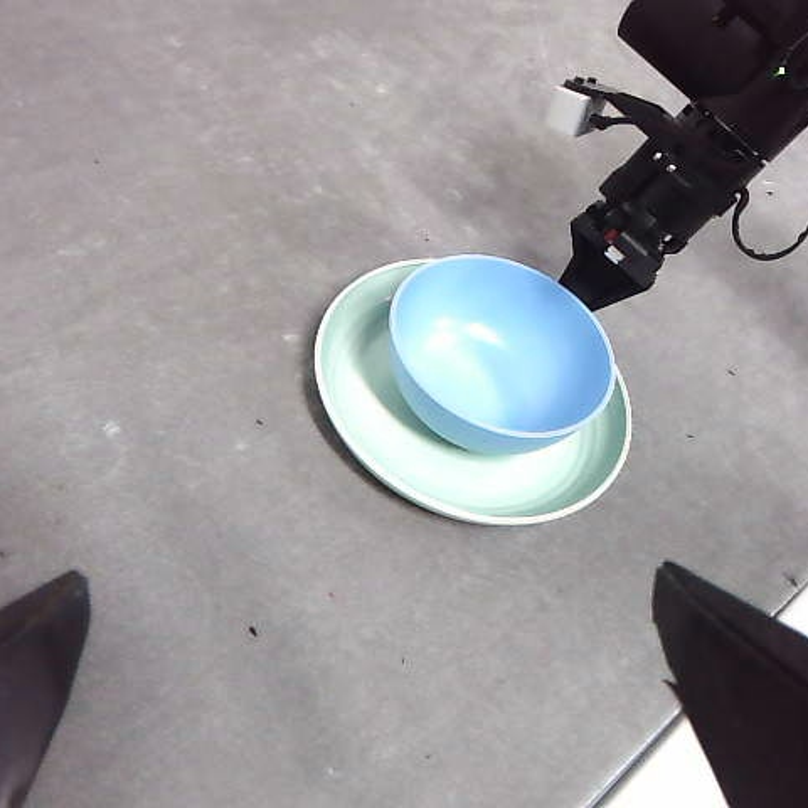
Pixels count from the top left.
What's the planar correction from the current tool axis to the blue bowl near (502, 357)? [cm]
It's 8.2 centimeters right and 7.5 centimeters down.

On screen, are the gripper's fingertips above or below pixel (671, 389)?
The gripper's fingertips appear below pixel (671, 389) in the shot.

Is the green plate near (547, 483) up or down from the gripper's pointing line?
Shift down.

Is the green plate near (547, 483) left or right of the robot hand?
Right.

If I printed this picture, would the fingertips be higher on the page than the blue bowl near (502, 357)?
No.

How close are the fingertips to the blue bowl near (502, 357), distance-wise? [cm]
The blue bowl is 39.0 centimeters away.

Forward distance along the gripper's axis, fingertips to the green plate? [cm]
It's 31.0 centimeters.

